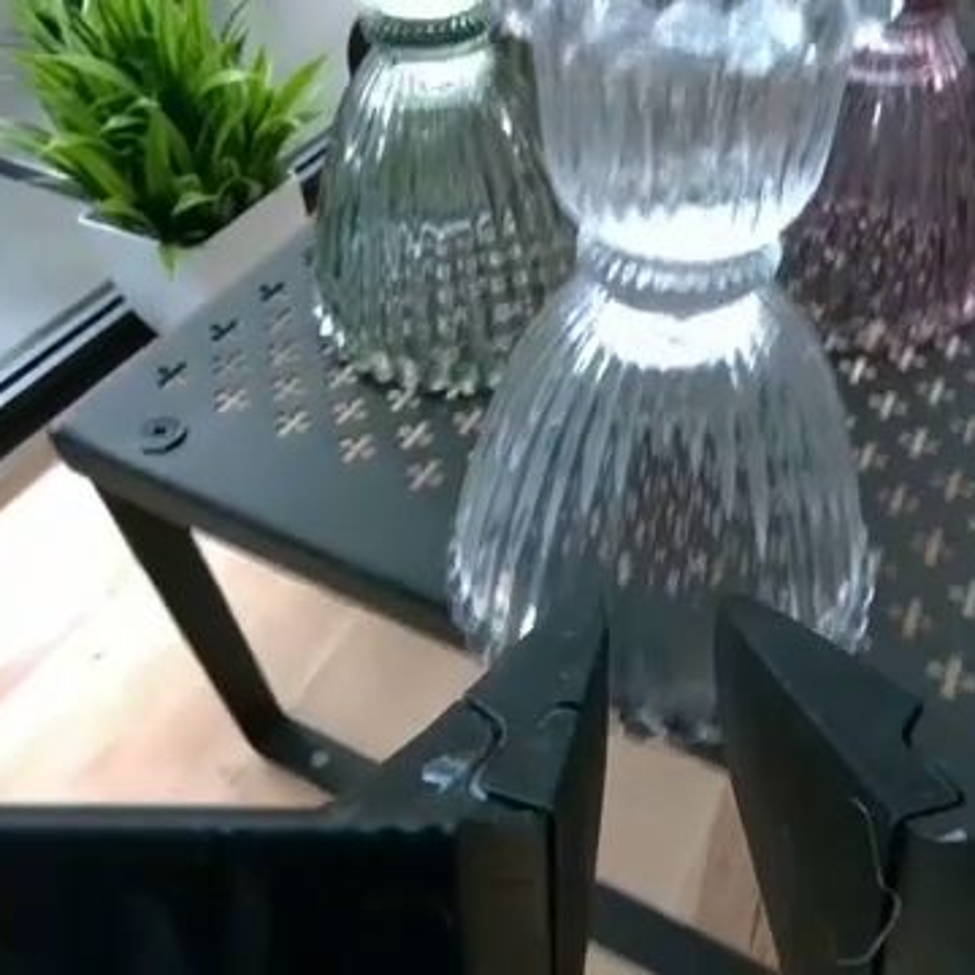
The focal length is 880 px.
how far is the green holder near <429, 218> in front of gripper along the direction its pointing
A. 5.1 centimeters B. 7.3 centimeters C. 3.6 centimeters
B.
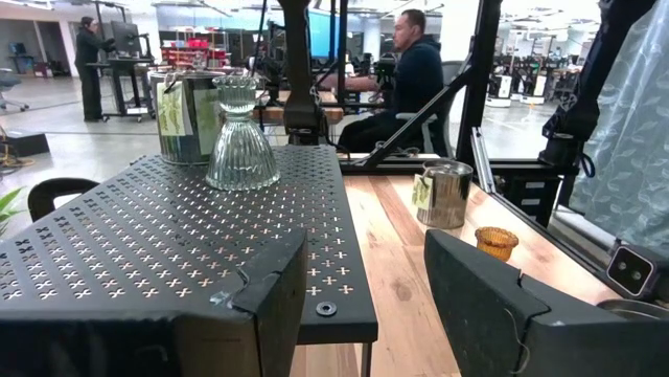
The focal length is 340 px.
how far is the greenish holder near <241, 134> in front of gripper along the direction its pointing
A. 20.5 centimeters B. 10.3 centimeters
A.
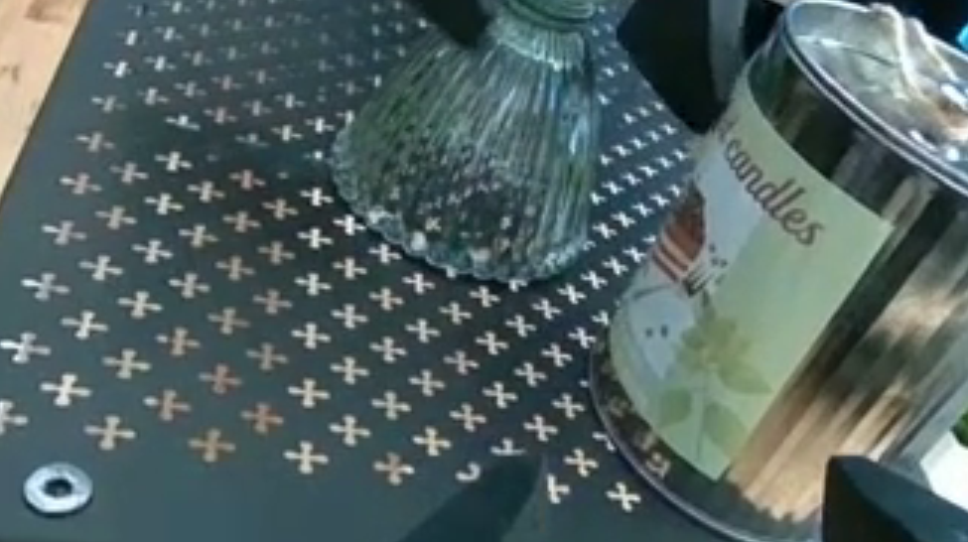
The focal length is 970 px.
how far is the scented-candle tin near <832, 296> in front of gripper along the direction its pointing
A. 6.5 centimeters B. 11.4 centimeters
A.
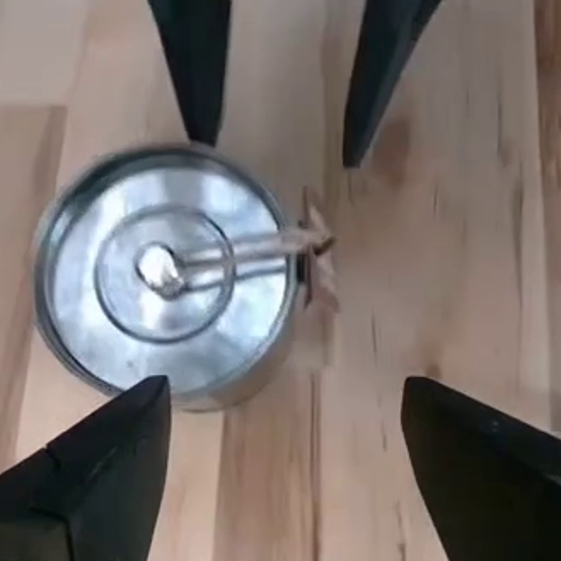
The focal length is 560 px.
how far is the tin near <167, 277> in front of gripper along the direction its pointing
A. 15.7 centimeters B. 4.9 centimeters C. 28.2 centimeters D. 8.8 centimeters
B.
